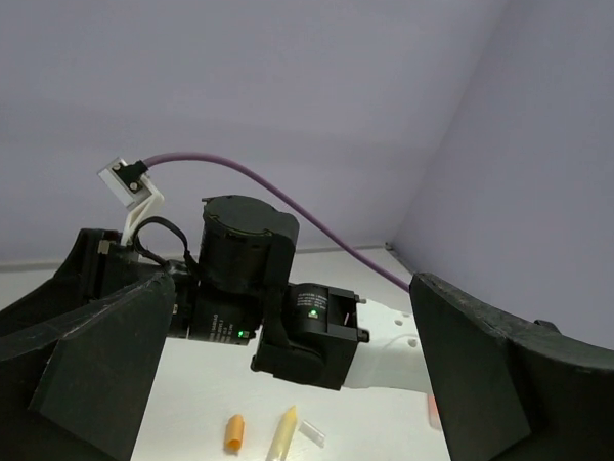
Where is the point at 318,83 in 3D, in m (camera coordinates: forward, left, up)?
(0.790, -0.023, 0.289)

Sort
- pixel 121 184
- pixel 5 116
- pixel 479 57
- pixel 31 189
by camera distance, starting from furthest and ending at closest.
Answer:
pixel 479 57 → pixel 31 189 → pixel 5 116 → pixel 121 184

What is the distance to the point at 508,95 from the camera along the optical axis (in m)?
0.901

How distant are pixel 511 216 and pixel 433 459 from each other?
0.554 meters

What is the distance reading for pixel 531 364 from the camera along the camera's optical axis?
0.071m

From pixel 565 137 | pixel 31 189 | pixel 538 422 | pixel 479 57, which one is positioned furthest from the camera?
pixel 479 57

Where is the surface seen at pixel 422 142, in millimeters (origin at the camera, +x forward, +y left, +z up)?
(1025, -294, 223)

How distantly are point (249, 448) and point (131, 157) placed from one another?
0.508 meters

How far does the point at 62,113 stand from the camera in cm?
61.1

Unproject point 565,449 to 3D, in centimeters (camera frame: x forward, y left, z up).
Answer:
(6.5, -4.3, -3.6)

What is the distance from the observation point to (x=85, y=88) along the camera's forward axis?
0.607 metres

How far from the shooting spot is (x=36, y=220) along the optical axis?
680mm

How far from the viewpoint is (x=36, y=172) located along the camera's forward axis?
0.639 metres

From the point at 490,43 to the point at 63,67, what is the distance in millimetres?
882

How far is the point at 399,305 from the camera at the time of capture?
92.4cm

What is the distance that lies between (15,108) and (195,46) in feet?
0.920

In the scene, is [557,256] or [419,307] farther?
[557,256]

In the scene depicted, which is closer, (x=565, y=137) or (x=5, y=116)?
(x=5, y=116)

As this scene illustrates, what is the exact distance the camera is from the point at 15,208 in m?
0.655

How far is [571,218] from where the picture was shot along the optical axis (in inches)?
31.46

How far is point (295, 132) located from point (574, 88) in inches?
22.05

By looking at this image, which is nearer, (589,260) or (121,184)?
(121,184)

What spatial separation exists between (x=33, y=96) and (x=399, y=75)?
68.4 cm
